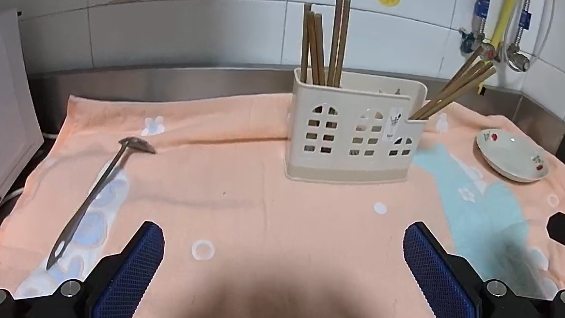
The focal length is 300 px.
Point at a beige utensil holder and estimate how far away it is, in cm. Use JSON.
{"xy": [352, 134], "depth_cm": 37.9}
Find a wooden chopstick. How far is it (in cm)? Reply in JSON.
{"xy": [338, 3], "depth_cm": 28.0}
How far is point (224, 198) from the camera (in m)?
0.365
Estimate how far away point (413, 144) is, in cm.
40.4
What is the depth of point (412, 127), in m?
0.385
